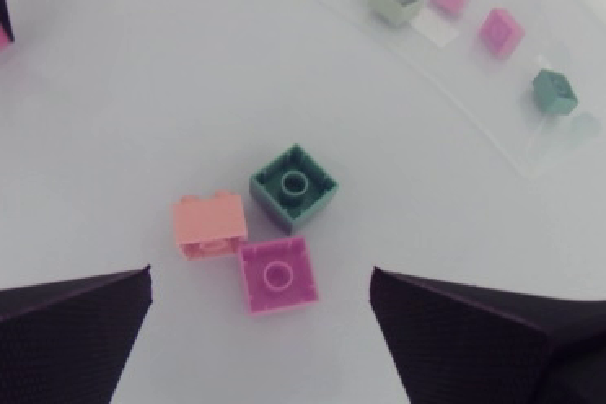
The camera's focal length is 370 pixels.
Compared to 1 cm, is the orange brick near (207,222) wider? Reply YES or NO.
YES.
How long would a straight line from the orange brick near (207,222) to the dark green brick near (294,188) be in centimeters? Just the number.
5.1
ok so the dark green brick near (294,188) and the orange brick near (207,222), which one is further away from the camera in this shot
dark green brick
